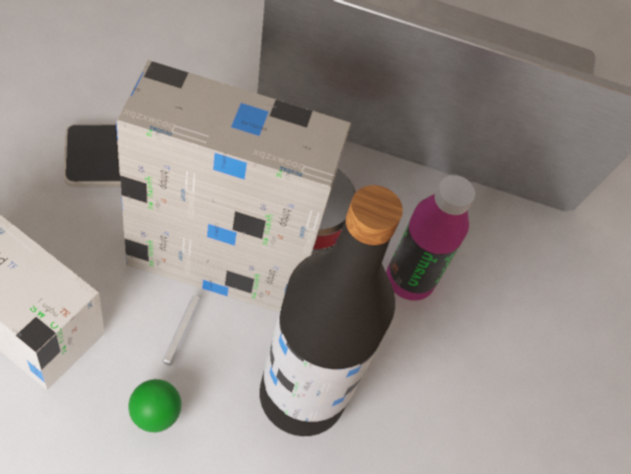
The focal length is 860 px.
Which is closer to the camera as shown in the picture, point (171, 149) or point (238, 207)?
point (171, 149)

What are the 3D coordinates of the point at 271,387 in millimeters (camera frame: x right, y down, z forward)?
(-35, 119, 683)

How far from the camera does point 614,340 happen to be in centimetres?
82.2

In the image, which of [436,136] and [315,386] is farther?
[436,136]

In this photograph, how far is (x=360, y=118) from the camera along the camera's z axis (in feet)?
2.77

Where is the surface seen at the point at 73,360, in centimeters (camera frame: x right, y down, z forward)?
(-20.3, 10.4, 72.3)

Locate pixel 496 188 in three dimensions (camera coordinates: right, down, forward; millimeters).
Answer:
(186, -50, 888)

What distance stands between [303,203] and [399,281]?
197 millimetres

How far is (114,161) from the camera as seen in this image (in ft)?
2.72

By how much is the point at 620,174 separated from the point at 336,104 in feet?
1.08

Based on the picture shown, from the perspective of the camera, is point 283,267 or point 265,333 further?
point 265,333

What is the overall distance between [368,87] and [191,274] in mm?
233

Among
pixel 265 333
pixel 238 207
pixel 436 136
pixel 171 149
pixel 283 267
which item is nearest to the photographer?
pixel 171 149

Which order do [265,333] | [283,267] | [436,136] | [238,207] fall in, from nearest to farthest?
[238,207], [283,267], [265,333], [436,136]

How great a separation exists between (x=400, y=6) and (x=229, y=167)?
18.16 inches

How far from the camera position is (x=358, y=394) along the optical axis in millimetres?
754

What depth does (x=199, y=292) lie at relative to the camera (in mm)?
781

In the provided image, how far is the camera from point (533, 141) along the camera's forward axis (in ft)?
2.59

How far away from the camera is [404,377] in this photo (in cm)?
76.9

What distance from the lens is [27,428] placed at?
0.70 metres

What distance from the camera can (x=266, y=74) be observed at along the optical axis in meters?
0.82

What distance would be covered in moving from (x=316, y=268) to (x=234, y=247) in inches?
6.48

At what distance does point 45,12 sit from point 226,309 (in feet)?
1.30
